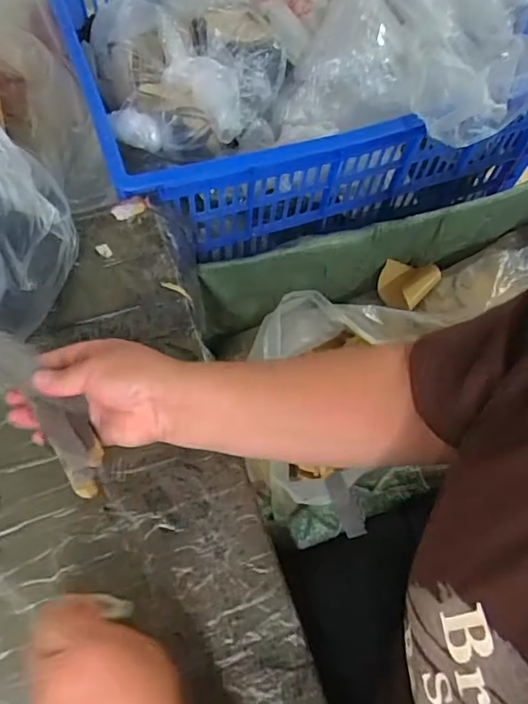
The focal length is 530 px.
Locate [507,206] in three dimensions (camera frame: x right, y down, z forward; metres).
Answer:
(0.341, -0.206, 0.737)

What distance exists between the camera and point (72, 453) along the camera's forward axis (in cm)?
37.8

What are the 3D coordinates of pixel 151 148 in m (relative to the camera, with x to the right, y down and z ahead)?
(-0.142, -0.257, 0.641)

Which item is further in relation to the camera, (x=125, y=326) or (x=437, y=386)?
(x=125, y=326)

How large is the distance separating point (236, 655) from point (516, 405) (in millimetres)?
259

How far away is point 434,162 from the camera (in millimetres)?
744

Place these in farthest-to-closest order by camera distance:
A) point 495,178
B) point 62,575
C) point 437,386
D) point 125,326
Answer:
point 495,178
point 125,326
point 62,575
point 437,386

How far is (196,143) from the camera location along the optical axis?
63.8cm

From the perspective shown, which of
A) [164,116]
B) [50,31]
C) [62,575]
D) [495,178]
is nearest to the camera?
[62,575]

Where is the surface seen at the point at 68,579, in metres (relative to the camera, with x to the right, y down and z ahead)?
(-0.145, 0.167, 0.406)

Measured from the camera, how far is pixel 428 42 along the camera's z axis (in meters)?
0.631

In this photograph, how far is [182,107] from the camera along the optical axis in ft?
2.010

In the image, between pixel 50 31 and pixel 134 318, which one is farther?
pixel 50 31

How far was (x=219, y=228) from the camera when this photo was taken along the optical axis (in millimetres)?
737

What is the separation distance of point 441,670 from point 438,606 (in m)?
0.029

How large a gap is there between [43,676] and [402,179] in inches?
27.08

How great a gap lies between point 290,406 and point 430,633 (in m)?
0.167

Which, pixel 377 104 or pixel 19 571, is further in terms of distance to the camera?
pixel 377 104

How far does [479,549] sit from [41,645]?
0.833 ft

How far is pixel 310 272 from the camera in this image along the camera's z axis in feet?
2.357

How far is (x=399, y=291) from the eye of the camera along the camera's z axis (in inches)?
30.89

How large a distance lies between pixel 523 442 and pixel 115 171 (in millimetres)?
470

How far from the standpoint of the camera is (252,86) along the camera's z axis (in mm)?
615
